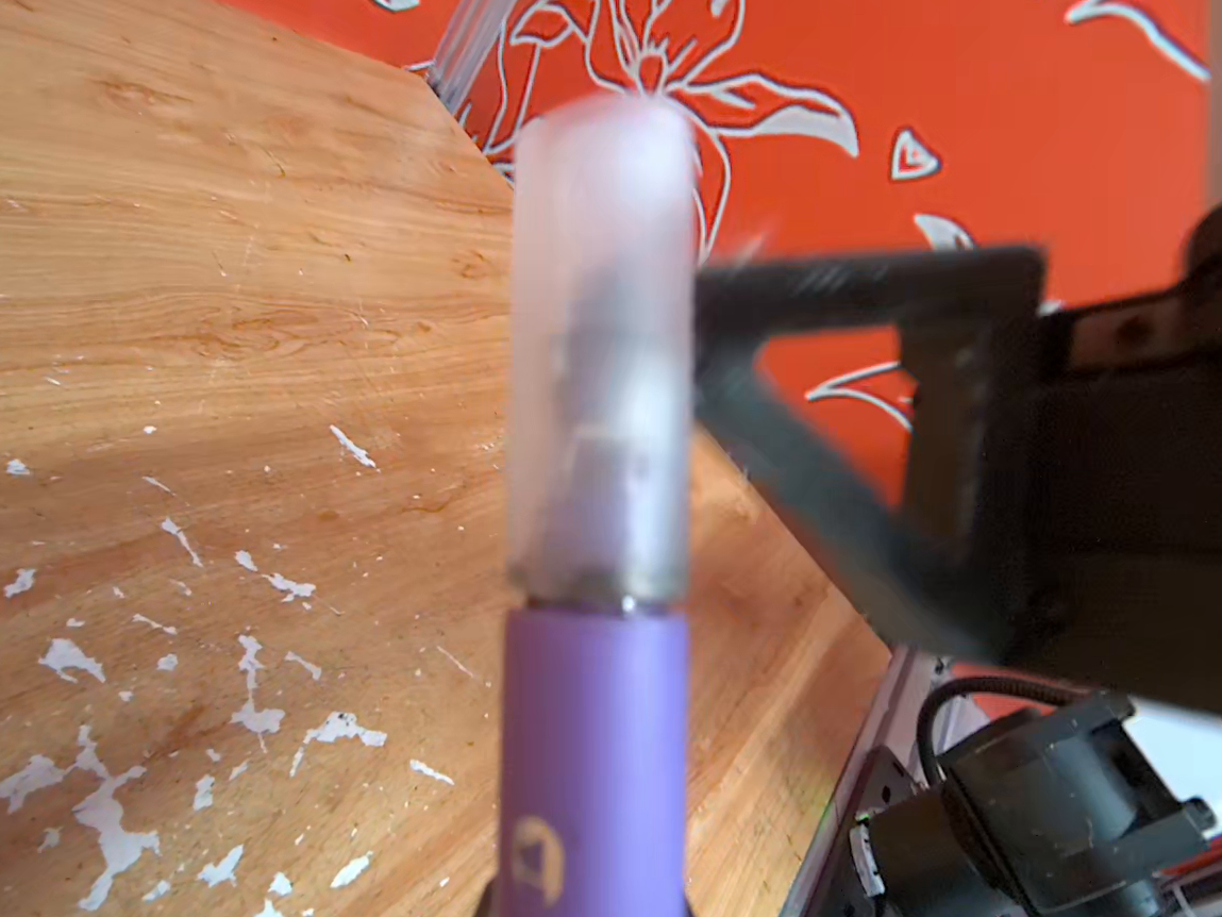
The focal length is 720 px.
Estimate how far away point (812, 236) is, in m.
0.66
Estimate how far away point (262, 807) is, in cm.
23.4
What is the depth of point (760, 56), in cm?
64.6
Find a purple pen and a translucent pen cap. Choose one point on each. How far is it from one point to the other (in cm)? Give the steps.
Purple pen: pixel (586, 916), depth ≈ 5.0 cm
Translucent pen cap: pixel (600, 419), depth ≈ 5.2 cm
Gap in the image plane ≈ 3.3 cm
Depth gap = 5.2 - 5.0 = 0.2 cm
Distance = √(gap in the image plane² + depth gap²) = √(3.3² + 0.2²) = 3.3 cm
